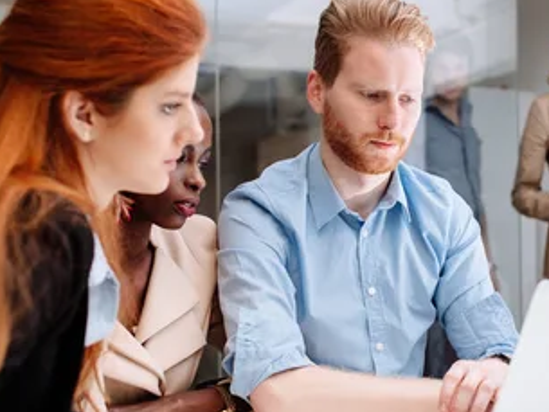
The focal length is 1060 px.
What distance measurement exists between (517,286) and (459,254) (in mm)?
1660

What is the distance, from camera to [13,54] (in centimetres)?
108

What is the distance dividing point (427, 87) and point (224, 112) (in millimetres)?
755

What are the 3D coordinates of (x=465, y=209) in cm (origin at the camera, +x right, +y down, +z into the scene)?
(38, 1, 207)

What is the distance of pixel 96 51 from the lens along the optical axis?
105 cm

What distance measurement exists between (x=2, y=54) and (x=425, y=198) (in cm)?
109

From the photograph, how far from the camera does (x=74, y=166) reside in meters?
1.10

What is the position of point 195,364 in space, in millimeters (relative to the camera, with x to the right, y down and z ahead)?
(-137, 276, 1862)

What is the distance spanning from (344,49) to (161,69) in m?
1.02

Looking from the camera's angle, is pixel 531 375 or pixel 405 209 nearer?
pixel 531 375

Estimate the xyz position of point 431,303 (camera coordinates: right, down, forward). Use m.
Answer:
(0.30, 0.18, 1.99)

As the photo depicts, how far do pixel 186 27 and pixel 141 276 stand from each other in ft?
2.75

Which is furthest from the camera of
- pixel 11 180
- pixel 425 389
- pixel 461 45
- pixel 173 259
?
pixel 461 45

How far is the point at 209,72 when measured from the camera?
309 centimetres

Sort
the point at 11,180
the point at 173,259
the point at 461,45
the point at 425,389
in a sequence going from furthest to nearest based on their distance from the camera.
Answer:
the point at 461,45 → the point at 173,259 → the point at 425,389 → the point at 11,180

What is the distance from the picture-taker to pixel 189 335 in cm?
184

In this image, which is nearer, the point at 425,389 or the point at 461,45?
the point at 425,389

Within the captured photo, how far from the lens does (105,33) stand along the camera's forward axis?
3.46ft

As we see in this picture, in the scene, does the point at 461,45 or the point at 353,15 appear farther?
the point at 461,45

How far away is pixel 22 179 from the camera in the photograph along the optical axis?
3.23 feet

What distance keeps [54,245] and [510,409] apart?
18.5 inches

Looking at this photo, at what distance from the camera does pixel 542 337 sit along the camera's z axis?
1.03 metres

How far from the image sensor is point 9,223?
2.98 ft
